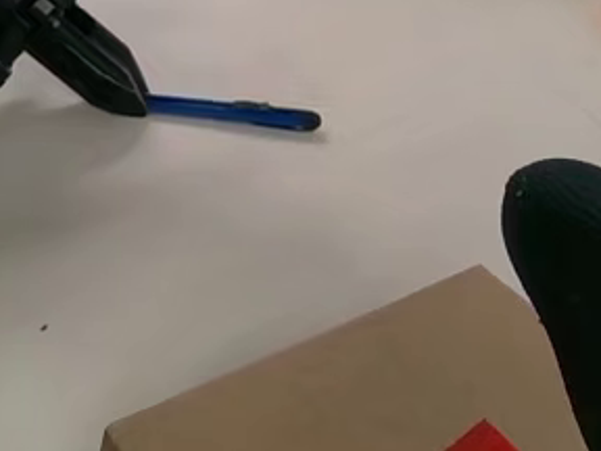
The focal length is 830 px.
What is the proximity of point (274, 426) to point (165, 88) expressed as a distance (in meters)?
0.31

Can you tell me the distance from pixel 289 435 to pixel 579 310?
0.14m

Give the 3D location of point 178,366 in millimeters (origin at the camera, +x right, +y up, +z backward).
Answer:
(-48, -53, -316)

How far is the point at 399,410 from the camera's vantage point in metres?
0.24

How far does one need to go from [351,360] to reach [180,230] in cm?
15.6

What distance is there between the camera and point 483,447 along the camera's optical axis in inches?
9.08

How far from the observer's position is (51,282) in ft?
1.11

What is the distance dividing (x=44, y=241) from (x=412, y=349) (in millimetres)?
182

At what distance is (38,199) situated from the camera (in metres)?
0.38

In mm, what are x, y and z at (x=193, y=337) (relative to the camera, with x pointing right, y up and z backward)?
(-44, -44, -329)

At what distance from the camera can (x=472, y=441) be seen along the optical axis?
231 mm

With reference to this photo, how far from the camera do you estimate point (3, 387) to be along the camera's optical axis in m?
0.29

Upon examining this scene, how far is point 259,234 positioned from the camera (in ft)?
1.28

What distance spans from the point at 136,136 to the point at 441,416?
26.0 cm

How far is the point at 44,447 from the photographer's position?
0.909 feet

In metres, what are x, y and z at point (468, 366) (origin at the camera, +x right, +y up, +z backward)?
(0.049, -0.041, -0.257)

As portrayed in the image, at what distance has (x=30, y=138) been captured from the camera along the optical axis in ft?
1.38

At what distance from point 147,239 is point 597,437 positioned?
0.992 feet
